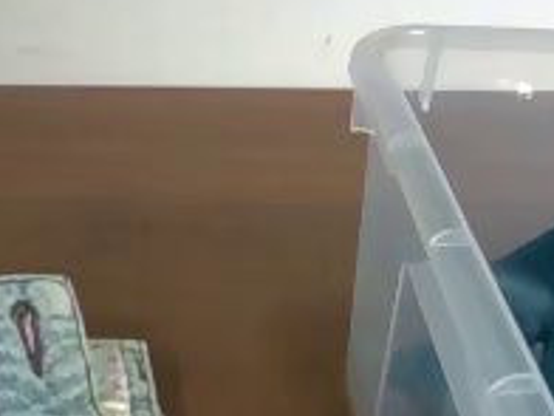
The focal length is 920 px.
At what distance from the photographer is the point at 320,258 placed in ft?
1.530

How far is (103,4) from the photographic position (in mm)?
597

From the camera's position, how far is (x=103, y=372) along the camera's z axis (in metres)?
0.333

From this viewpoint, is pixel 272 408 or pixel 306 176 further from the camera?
pixel 306 176

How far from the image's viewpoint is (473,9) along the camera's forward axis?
0.640 meters

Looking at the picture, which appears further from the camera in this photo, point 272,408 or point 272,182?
point 272,182

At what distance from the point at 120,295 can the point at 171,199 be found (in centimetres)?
9.3

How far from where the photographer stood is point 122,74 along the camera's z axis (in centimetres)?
62.4

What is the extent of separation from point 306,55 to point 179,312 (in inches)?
10.80

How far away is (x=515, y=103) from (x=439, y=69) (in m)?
0.032

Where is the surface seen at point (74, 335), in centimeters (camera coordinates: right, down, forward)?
(-7.2, 4.6, 32.3)

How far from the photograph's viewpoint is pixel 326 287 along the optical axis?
1.467 feet

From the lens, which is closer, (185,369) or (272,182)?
(185,369)

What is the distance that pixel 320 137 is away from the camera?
1.913 feet

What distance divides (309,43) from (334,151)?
9.9cm

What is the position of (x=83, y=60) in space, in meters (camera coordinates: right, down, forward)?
(-0.130, -0.099, 0.613)

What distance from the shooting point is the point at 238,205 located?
1.657 ft

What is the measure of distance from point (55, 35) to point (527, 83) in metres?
0.345

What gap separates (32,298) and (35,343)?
1.9 centimetres

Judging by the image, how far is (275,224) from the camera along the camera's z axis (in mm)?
491

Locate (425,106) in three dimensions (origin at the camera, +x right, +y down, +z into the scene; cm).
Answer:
(4.8, -3.4, 33.8)
